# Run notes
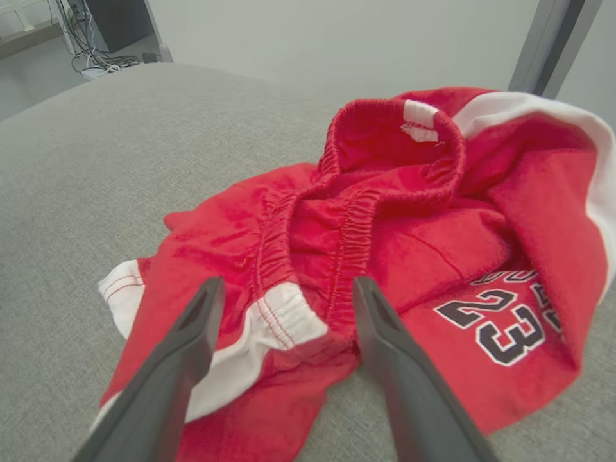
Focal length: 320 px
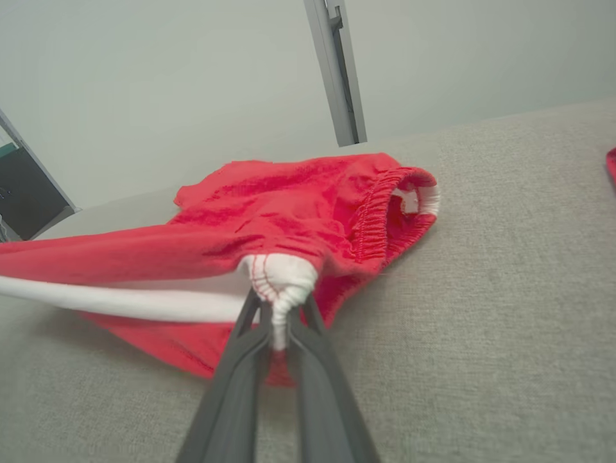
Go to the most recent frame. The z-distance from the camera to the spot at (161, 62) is 0.74m.
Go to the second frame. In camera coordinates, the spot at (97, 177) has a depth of 0.98m.
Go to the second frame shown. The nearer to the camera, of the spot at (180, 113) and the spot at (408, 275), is the spot at (408, 275).
